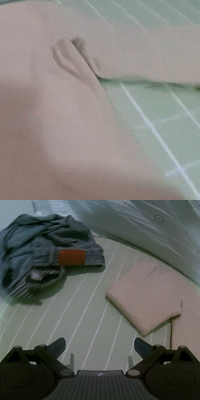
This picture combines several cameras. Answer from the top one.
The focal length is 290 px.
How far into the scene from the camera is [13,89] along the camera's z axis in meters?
0.247

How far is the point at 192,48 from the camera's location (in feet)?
0.989

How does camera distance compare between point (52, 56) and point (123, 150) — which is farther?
point (52, 56)

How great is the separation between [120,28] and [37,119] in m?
0.176

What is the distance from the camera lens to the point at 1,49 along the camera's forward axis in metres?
0.299

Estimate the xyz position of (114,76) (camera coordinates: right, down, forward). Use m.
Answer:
(0.013, -0.021, 0.260)

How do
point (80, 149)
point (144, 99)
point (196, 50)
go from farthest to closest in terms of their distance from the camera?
point (196, 50)
point (144, 99)
point (80, 149)

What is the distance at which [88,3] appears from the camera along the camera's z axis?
0.406 meters

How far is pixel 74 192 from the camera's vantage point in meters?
0.174

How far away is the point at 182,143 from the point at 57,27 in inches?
8.23

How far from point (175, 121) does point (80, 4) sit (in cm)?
25.4

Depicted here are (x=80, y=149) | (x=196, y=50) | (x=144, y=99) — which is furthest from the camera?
(x=196, y=50)

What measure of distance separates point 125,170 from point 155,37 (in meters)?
0.184

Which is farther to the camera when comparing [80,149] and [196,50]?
[196,50]

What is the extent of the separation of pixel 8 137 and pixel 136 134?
9.8 cm

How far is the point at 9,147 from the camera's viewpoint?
0.200m

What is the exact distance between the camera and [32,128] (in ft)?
0.699

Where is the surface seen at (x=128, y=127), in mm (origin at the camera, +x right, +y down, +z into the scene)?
(22, 22, 221)

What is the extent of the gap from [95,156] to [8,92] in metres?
0.102

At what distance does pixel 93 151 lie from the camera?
0.200 m

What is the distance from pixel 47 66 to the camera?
27.4cm

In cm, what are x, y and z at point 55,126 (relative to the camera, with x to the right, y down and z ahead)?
(-3.4, 1.9, 21.6)
